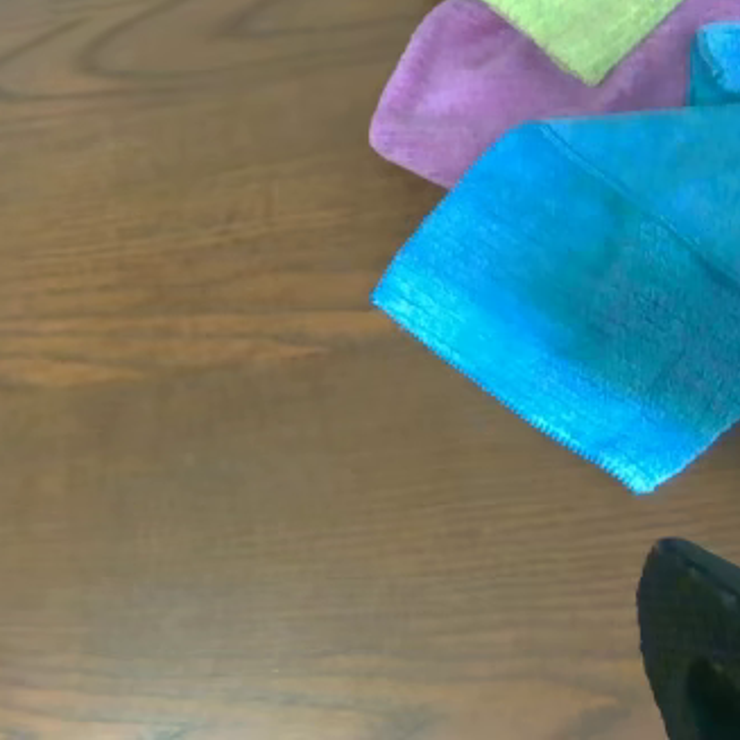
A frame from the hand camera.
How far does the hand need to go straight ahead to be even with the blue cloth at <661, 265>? 26.6 cm
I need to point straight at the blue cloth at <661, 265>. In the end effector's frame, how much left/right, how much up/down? Right: 18.8 cm, down: 4.8 cm
